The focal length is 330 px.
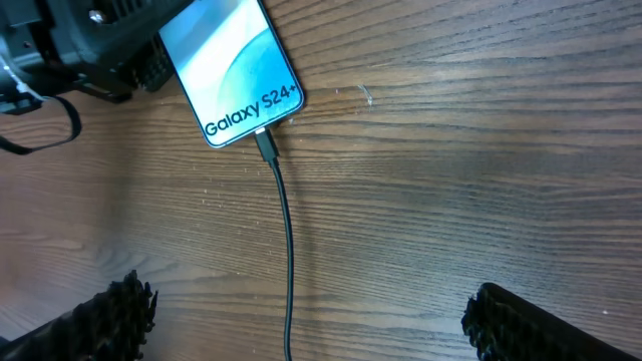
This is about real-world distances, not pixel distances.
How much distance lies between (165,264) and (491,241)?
1.037 feet

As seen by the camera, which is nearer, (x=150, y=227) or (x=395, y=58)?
(x=395, y=58)

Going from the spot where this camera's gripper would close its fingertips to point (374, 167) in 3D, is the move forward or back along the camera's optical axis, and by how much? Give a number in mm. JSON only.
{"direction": "forward", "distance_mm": 120}

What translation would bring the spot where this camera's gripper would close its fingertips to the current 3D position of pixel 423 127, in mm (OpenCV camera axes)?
(64, -66, 100)

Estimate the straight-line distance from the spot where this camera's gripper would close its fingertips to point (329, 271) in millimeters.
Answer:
161

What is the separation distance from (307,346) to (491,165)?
211 mm

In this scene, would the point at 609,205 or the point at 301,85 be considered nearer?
the point at 609,205

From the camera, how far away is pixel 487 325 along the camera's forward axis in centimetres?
8.9

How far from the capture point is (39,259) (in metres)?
0.502

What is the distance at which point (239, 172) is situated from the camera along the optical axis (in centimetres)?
27.0

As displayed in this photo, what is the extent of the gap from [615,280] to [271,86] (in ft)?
0.750

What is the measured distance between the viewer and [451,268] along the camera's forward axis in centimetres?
20.7

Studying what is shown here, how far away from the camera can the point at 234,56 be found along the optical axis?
0.233m

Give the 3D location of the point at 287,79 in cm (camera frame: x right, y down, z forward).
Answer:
(-2.1, -6.8, 22.1)

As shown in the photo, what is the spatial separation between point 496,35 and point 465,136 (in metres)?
0.054

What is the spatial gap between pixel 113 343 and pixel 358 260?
181 millimetres

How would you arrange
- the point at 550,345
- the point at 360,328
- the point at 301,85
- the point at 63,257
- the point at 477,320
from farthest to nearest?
the point at 63,257 → the point at 360,328 → the point at 301,85 → the point at 477,320 → the point at 550,345

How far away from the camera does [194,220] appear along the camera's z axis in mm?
310

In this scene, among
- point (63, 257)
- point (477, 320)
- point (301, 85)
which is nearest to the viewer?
point (477, 320)

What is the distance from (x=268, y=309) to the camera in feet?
0.960

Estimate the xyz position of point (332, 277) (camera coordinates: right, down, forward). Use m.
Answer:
(0.011, 0.076, 0.252)

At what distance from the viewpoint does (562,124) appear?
0.163 m

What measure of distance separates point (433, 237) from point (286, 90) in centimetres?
13.7

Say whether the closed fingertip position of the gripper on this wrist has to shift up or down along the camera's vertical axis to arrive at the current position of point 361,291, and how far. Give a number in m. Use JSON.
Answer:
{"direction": "down", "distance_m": 0.049}

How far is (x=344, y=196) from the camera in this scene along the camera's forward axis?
0.755ft

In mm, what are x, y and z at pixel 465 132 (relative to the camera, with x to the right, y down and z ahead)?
(84, -26, 185)

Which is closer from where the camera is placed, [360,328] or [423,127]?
[423,127]
